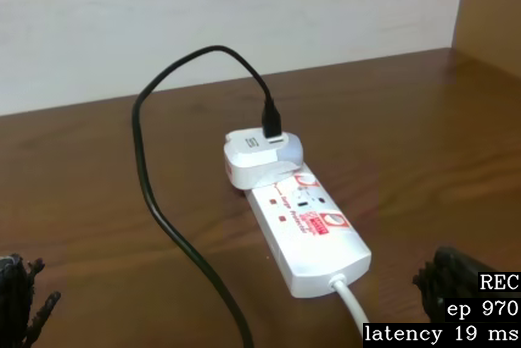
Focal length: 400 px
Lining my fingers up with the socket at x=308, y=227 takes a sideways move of 6.9 centimeters right.
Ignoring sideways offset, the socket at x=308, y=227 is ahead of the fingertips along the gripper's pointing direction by 18.3 centimeters.
